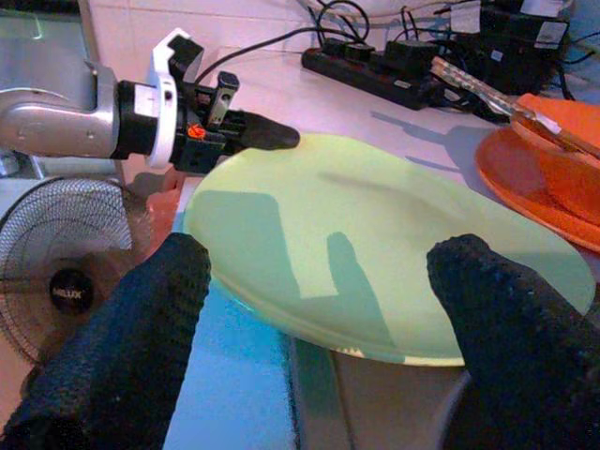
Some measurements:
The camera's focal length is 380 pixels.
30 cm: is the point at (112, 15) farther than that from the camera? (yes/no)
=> yes
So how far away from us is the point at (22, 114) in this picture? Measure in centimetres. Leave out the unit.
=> 21
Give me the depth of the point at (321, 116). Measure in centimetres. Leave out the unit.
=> 44
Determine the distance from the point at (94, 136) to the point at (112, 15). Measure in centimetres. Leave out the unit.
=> 59
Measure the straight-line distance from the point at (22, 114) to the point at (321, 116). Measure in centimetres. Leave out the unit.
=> 30
